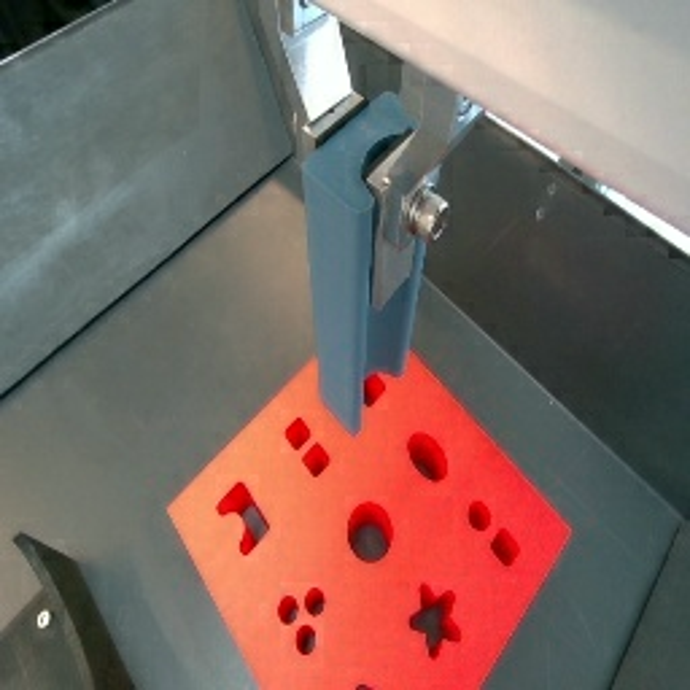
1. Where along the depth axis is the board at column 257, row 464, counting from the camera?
354 mm
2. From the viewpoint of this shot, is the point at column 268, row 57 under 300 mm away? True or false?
False
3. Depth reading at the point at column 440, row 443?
358 mm
